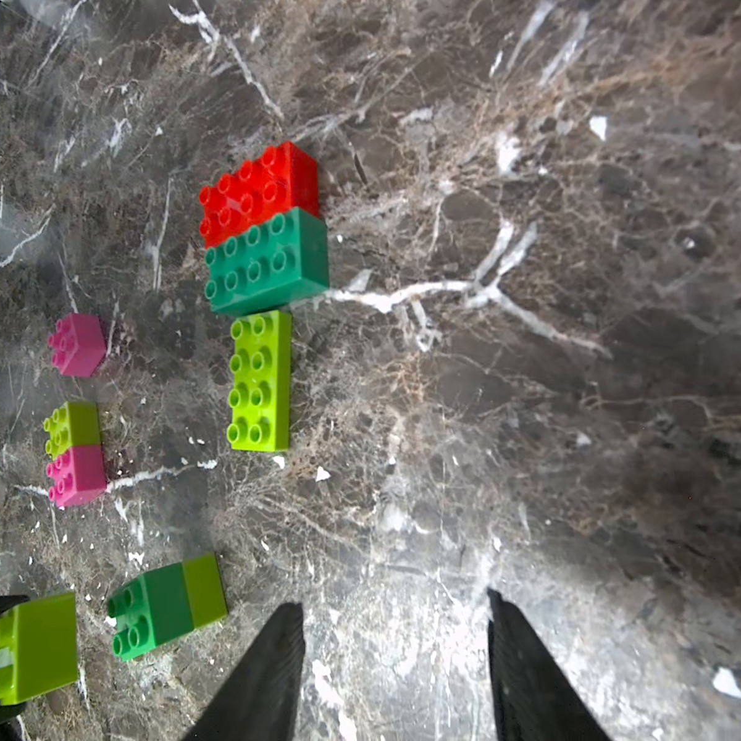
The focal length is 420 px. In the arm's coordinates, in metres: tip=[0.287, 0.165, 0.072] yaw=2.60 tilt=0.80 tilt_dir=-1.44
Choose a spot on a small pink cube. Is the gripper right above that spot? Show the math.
Small pink cube: pixel (77, 341)
Spot straight below the gripper: (489, 555)
Error right in the image: about -0.294 m
Error up in the image: about 0.102 m
Image right, in the arm's axes = (cos(yaw), sin(yaw)) = (cos(2.60), sin(2.60)) = (-0.857, 0.516)
Image up, in the arm's axes = (-sin(yaw), cos(yaw)) = (-0.516, -0.857)
Move = error right * image right + error up * image up = -0.294 * (-0.857, 0.516) + 0.102 * (-0.516, -0.857) = (0.199, -0.239) m
New position = tip + move = (0.287, 0.165) + (0.199, -0.239) = (0.486, -0.074) m
Distance to move = sqrt(0.199^2 + (-0.239)^2) = 0.311 m
Lined up (within 0.02 m)? 0.311 >= 0.02, so no
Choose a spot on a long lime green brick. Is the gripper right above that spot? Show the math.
Long lime green brick: pixel (23, 646)
Spot straight below the gripper: (489, 555)
Error right in the image: about -0.151 m
Error up in the image: about -0.035 m
Image right, in the arm's axes = (cos(yaw), sin(yaw)) = (cos(2.60), sin(2.60)) = (-0.857, 0.516)
Image up, in the arm's axes = (-sin(yaw), cos(yaw)) = (-0.516, -0.857)
Move = error right * image right + error up * image up = -0.151 * (-0.857, 0.516) + (-0.035) * (-0.516, -0.857) = (0.147, -0.048) m
New position = tip + move = (0.287, 0.165) + (0.147, -0.048) = (0.434, 0.117) m
Distance to move = sqrt(0.147^2 + (-0.048)^2) = 0.155 m
Lined up (within 0.02 m)? 0.155 >= 0.02, so no
